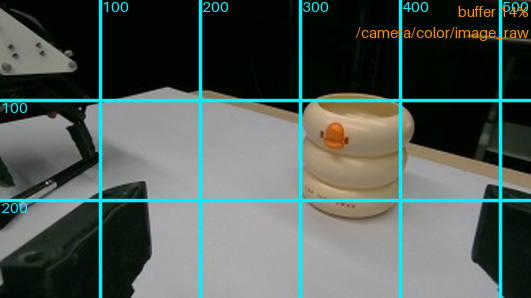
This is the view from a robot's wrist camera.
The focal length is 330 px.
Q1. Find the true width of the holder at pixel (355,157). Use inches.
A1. 3.7 inches

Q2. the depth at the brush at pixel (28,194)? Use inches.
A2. 12.7 inches

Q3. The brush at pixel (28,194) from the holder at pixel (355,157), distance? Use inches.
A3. 12.3 inches

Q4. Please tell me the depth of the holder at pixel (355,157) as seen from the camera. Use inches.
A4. 11.2 inches

